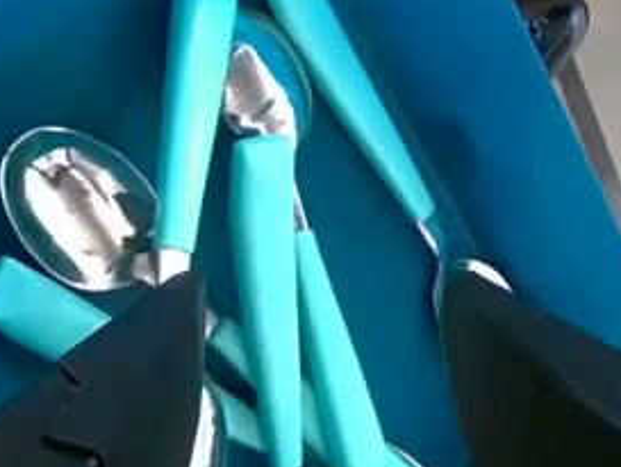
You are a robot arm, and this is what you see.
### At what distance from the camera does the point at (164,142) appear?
It's about 19.8 centimeters away.

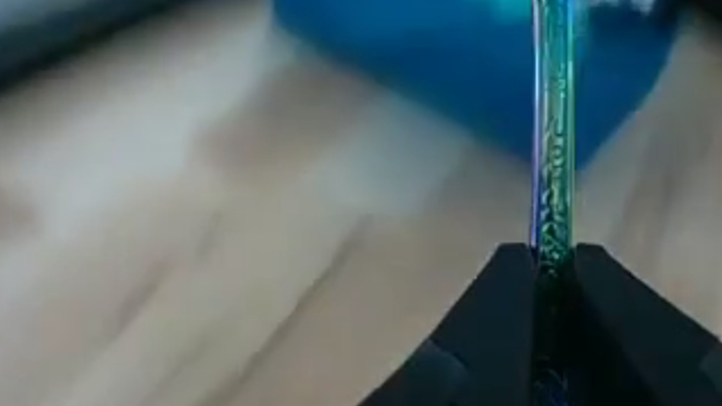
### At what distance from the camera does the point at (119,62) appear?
It's about 28.5 centimeters away.

